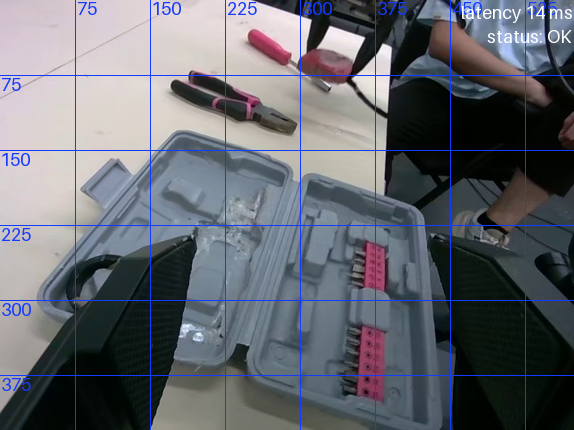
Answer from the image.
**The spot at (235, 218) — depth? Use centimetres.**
About 29.6 cm

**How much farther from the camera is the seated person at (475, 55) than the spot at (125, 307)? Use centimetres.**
About 79.3 cm

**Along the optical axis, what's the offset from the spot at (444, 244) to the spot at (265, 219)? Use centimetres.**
About 20.4 cm

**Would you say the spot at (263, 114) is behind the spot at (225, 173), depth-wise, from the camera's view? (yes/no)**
Yes

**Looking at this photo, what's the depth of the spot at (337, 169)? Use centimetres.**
About 39.5 cm

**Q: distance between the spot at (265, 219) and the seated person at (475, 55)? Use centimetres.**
About 84.1 cm

